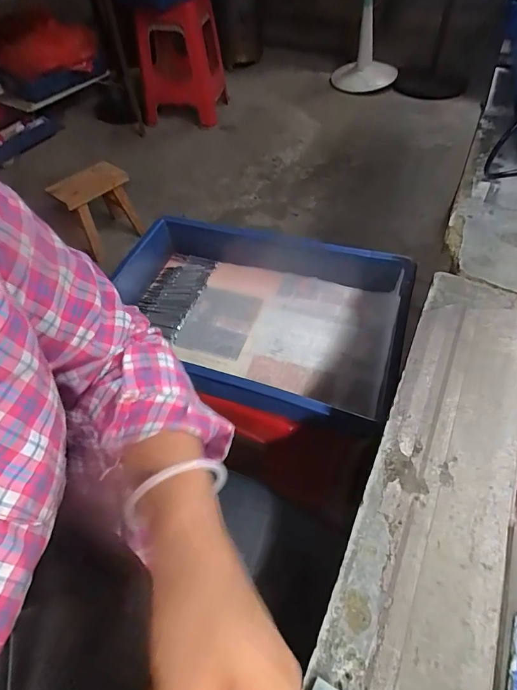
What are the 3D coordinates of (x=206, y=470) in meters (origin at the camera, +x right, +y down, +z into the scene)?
(-0.034, 0.081, 0.255)

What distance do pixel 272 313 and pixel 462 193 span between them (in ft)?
1.023

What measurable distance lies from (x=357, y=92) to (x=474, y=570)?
2.274 m

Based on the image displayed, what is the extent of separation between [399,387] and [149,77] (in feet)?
6.771

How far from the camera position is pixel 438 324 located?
39.7 centimetres

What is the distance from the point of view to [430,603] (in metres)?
0.258

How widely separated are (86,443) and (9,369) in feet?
0.732

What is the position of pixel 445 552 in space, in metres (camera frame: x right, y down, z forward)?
(0.132, 0.147, 0.277)

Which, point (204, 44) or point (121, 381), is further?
point (204, 44)

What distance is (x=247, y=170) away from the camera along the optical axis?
5.469 feet

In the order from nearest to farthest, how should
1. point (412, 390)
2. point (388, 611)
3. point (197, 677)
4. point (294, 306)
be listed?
point (197, 677)
point (388, 611)
point (412, 390)
point (294, 306)

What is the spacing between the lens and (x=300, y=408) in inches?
18.52

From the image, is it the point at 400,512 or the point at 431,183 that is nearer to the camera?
the point at 400,512

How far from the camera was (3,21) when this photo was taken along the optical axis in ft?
4.281

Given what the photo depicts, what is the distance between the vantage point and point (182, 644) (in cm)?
17.6

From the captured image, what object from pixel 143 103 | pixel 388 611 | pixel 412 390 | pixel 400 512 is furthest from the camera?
pixel 143 103

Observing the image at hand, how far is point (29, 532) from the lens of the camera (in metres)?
0.217

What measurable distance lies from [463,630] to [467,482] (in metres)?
0.099

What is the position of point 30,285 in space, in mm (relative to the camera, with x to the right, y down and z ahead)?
(-133, -34, 236)

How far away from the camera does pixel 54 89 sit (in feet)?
5.429

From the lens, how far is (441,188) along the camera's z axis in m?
1.212

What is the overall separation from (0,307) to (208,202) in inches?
63.46

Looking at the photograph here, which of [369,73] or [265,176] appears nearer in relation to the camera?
[265,176]
